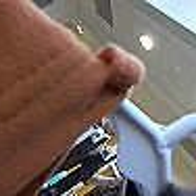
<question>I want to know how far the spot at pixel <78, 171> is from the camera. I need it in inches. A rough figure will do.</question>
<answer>approx. 49 in</answer>
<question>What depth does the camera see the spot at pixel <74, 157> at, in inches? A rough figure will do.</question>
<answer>approx. 45 in</answer>
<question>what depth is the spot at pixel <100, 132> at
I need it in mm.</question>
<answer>approx. 1110 mm</answer>
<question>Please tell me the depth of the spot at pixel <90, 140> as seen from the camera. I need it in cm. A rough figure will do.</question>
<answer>approx. 112 cm</answer>
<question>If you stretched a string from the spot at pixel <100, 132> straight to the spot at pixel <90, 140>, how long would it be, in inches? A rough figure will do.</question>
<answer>approx. 3 in</answer>
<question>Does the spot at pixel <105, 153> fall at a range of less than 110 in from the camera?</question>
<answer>yes</answer>
